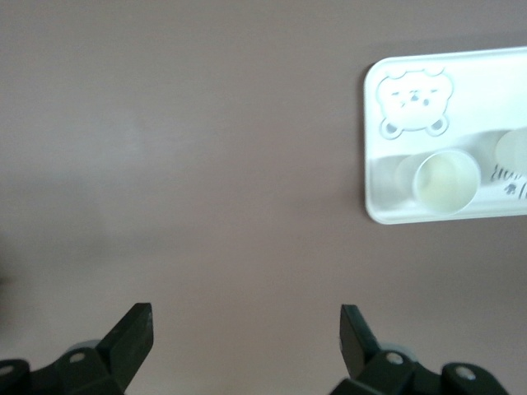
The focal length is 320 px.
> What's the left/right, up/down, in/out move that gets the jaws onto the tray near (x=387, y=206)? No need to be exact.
182 millimetres to the right, 29 millimetres up, 291 millimetres forward
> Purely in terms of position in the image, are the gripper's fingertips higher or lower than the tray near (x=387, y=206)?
lower
